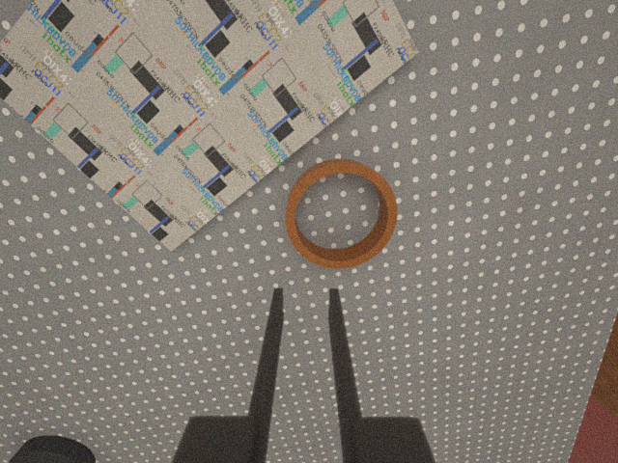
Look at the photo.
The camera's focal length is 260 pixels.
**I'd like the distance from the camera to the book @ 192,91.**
18.5 cm

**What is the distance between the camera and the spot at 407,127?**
20.9 cm

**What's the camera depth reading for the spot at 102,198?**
22.0 cm

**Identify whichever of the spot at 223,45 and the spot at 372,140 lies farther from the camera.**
the spot at 372,140

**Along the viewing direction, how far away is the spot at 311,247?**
23.1 cm

